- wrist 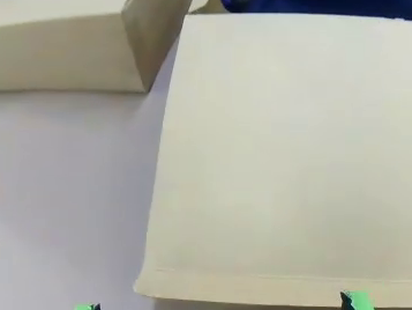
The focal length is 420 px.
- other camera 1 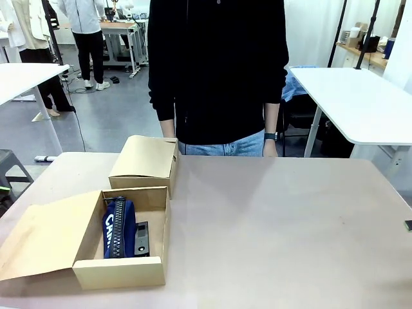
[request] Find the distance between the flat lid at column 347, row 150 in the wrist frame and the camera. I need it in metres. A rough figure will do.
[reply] ~0.21 metres
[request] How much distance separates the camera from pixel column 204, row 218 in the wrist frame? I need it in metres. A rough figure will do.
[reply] ~0.21 metres
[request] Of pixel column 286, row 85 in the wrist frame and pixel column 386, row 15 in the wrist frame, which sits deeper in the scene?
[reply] pixel column 386, row 15 in the wrist frame
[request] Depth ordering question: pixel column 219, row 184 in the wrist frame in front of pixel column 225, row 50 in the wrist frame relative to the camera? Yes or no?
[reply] yes
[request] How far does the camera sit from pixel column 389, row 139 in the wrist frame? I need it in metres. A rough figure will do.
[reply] ~0.21 metres
